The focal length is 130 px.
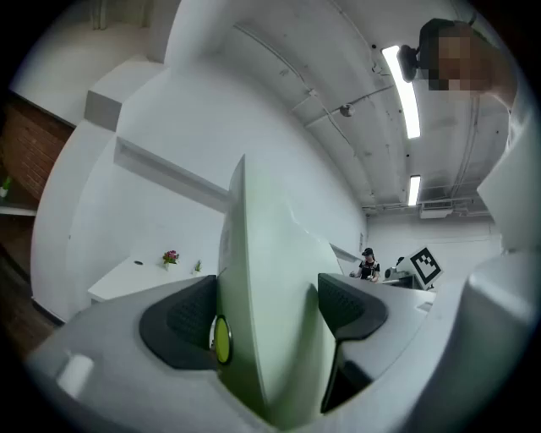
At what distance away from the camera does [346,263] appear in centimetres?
293.6

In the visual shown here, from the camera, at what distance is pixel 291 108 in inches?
65.22

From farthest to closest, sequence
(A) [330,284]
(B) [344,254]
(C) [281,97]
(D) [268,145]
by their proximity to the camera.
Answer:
(B) [344,254]
(C) [281,97]
(D) [268,145]
(A) [330,284]

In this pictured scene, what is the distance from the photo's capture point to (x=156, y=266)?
724 mm

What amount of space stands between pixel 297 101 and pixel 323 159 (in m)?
1.094

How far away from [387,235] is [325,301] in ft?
15.900

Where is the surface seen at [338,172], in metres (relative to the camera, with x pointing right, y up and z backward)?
(1.513, 0.946, -2.597)

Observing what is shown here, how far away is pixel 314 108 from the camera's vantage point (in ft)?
5.080

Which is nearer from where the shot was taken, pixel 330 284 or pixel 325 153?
pixel 330 284

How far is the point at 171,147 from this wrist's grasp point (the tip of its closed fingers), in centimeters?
110.6

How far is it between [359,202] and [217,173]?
4.205 m

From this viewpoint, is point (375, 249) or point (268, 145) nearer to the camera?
point (268, 145)

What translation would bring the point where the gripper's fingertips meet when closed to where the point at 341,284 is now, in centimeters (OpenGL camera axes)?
(3.2, 1.4, 4.8)

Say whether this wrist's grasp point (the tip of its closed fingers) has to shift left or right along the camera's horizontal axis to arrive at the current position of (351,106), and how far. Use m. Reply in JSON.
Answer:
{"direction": "right", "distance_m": 1.040}

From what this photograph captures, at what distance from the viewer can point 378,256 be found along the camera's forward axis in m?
3.250

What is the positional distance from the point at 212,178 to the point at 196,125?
49.6cm

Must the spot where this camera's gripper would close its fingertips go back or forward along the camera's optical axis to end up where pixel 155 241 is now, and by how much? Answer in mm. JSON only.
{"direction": "forward", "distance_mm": 652}

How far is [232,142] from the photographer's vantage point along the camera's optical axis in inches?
41.57

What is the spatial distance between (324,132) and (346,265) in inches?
123.88

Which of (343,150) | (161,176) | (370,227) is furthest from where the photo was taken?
(370,227)

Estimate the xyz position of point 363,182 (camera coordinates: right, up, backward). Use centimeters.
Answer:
(232.0, 82.8, -276.6)

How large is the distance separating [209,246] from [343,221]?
2.589 meters

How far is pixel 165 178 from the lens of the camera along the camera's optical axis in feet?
2.742

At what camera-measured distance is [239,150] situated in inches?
43.27

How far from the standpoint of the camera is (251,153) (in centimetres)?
118.3

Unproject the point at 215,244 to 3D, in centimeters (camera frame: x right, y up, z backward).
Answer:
(-49.0, -26.6, -106.7)

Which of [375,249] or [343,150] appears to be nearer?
[343,150]
